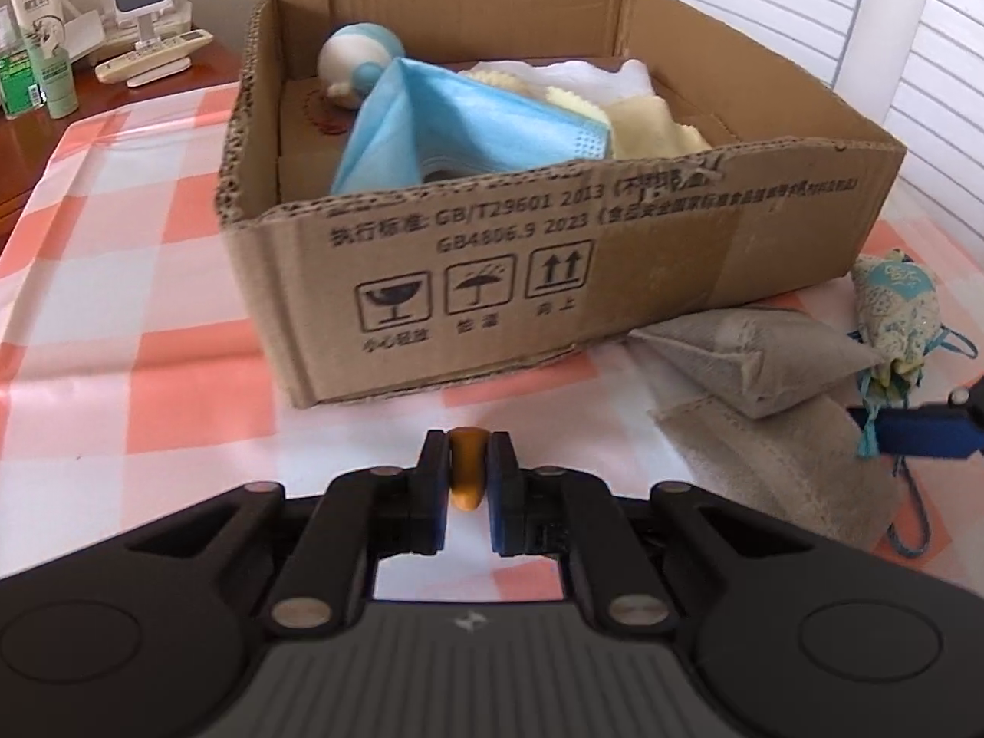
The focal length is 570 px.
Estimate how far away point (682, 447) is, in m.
0.169
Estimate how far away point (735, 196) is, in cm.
16.1
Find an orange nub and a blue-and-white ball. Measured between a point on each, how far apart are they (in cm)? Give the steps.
Orange nub: at (469, 443), depth ≈ 13.0 cm
Blue-and-white ball: at (354, 54), depth ≈ 25.8 cm
Difference in the image plane ≈ 16.5 cm
Depth difference = 25.8 − 13.0 = 12.8 cm
Distance = √(difference in the image plane² + depth difference²) = √(16.5² + 12.8²) = 20.9 cm
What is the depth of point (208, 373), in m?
0.183
